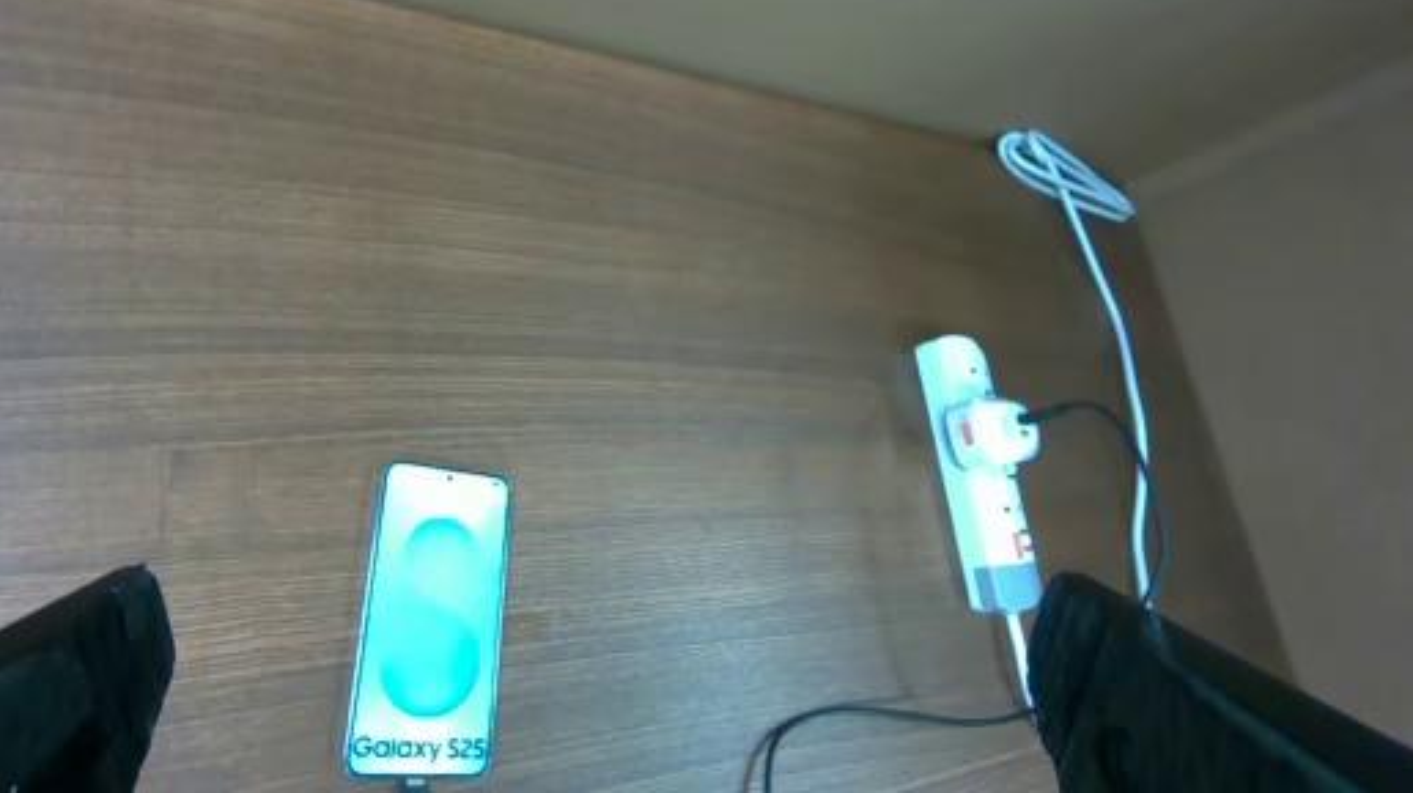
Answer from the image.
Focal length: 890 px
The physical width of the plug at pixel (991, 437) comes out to 0.064 m.
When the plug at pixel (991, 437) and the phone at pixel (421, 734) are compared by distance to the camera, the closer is the phone.
